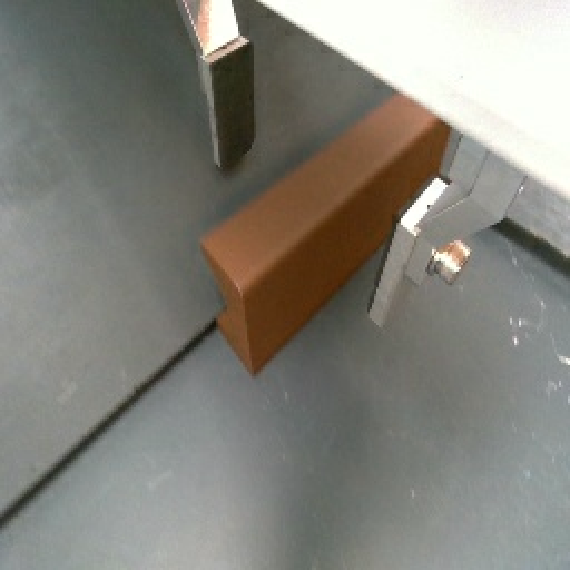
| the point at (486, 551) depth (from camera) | 12.5 cm. |
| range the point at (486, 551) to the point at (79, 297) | 17.2 cm. |
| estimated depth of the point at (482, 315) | 17.6 cm. |
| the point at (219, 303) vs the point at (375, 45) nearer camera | The point at (375, 45). |
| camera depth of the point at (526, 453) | 14.2 cm. |
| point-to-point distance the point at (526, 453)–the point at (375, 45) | 13.9 cm. |
